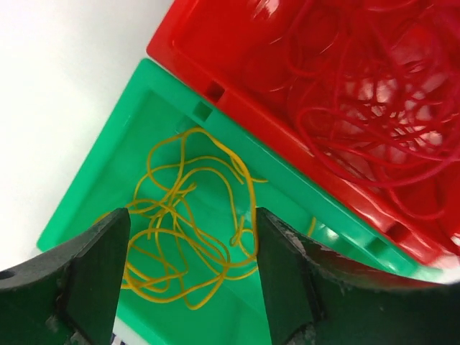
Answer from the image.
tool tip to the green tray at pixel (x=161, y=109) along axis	3.8 cm
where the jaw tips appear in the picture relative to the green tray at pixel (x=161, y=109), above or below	below
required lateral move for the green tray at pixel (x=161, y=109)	left
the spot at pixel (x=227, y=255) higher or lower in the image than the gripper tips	lower
